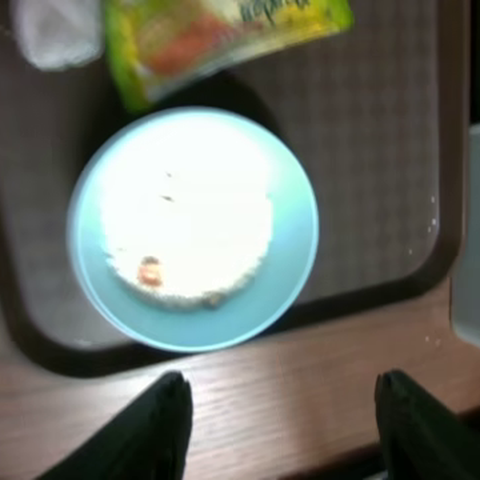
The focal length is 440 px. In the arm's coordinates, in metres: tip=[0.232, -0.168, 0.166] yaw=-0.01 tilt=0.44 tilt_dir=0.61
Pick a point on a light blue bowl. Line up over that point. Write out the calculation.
Light blue bowl: at (194, 331)
Going straight down, the gripper lands at: (173, 244)
Offset right in the picture ~ 0.006 m
Offset up in the picture ~ -0.044 m
Picture right, in the arm's axes = (cos(yaw), sin(yaw)) = (cos(-0.01), sin(-0.01)) = (1.000, -0.010)
Picture up, in the arm's axes = (-sin(yaw), cos(yaw)) = (0.010, 1.000)
Move = offset right * picture right + offset up * picture up = 0.006 * (1.000, -0.010) + (-0.044) * (0.010, 1.000) = (0.006, -0.044) m
New position = tip + move = (0.232, -0.168) + (0.006, -0.044) = (0.238, -0.212) m
Distance to move = sqrt(0.006**2 + (-0.044)**2) = 0.044 m
Lined up to begin with (within 0.02 m)? 0.044 >= 0.02, so no
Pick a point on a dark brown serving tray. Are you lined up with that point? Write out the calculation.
Dark brown serving tray: at (360, 94)
Going straight down, the gripper lands at: (173, 244)
Offset right in the picture ~ 0.121 m
Offset up in the picture ~ 0.089 m
Picture right, in the arm's axes = (cos(yaw), sin(yaw)) = (cos(-0.01), sin(-0.01)) = (1.000, -0.010)
Picture up, in the arm's axes = (-sin(yaw), cos(yaw)) = (0.010, 1.000)
Move = offset right * picture right + offset up * picture up = 0.121 * (1.000, -0.010) + 0.089 * (0.010, 1.000) = (0.122, 0.088) m
New position = tip + move = (0.232, -0.168) + (0.122, 0.088) = (0.354, -0.080) m
Distance to move = sqrt(0.122**2 + 0.088**2) = 0.150 m
Lined up (within 0.02 m)? 0.150 >= 0.02, so no
